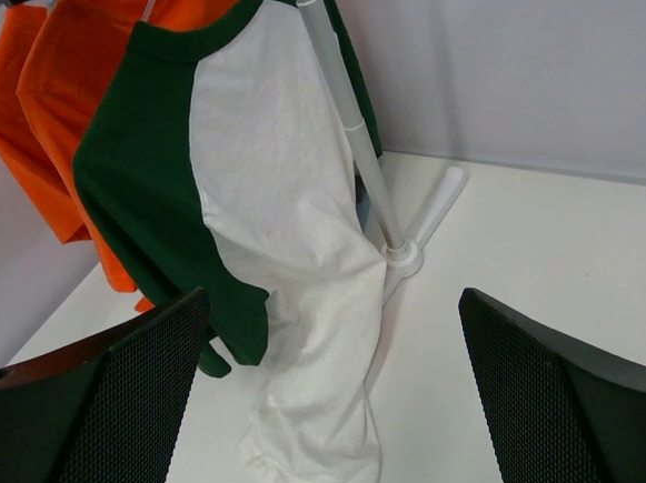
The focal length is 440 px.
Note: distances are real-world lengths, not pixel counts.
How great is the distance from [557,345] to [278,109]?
437 millimetres

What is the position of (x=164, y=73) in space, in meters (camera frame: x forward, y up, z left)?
(0.375, 0.144, 0.136)

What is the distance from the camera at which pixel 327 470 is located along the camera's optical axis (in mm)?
479

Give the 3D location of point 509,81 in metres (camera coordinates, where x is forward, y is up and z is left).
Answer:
(0.598, 0.225, -0.262)

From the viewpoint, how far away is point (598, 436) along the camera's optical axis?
69 millimetres

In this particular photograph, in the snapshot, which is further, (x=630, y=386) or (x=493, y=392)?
(x=493, y=392)

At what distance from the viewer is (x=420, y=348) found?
0.55 metres

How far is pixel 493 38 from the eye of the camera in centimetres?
56.2

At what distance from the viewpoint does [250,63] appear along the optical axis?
448mm

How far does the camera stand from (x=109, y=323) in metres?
0.75

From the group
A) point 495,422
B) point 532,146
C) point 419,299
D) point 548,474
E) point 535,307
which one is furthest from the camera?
point 532,146

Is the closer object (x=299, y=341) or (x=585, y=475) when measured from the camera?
(x=585, y=475)

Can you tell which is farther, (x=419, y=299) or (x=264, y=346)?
(x=419, y=299)

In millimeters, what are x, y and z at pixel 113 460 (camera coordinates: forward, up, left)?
(91, -45, 43)

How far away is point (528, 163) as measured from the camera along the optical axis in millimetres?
685

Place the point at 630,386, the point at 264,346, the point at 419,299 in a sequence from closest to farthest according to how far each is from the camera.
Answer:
the point at 630,386, the point at 264,346, the point at 419,299

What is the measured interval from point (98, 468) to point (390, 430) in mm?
463

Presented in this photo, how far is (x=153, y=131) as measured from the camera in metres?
0.37

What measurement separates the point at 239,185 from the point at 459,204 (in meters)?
0.38

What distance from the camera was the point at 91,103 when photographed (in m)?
0.40

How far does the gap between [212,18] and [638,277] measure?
2.004 ft

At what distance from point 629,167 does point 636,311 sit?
0.23m

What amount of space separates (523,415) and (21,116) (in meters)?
0.64
